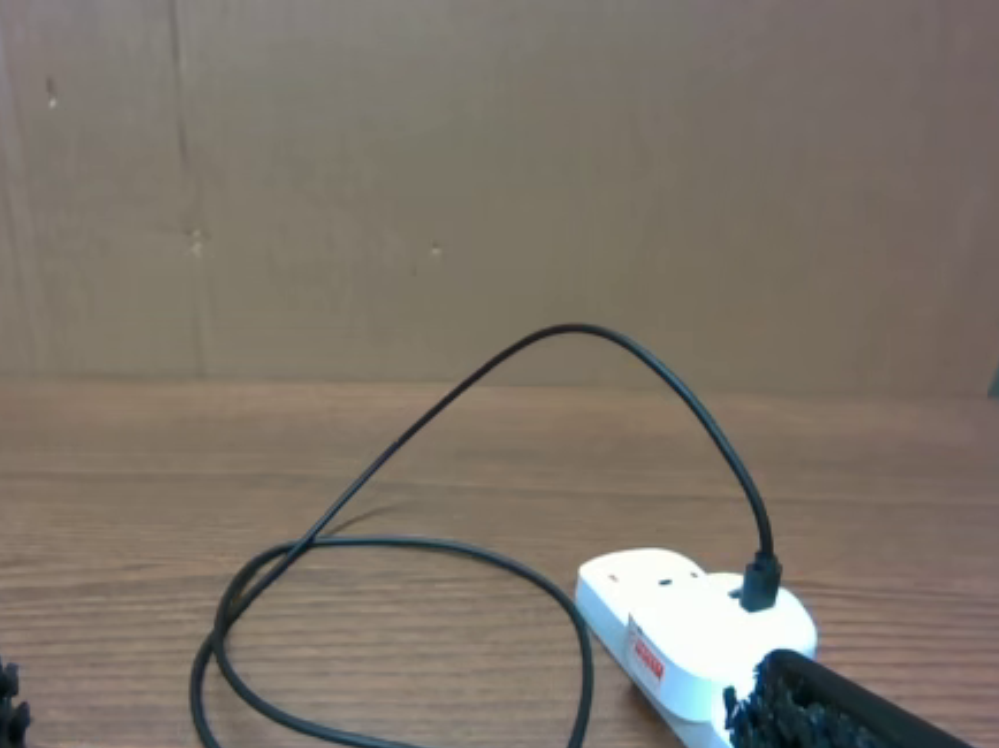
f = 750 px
- Answer right or left: which side of the black plug located at (763, 571) is the gripper on in the image?
- Left.
- In the direction the gripper is pointing, would moving 330 millimetres take the fingertips beyond the black plug located at (763, 571)?
- Yes.
